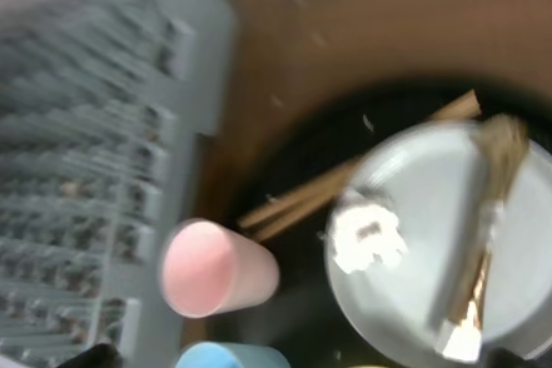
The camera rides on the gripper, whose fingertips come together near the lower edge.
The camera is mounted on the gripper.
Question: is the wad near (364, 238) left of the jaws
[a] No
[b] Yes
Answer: [a] No

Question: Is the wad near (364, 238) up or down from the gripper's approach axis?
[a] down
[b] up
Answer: [a] down

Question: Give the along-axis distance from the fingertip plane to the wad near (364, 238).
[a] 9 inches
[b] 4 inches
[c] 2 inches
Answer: [a] 9 inches

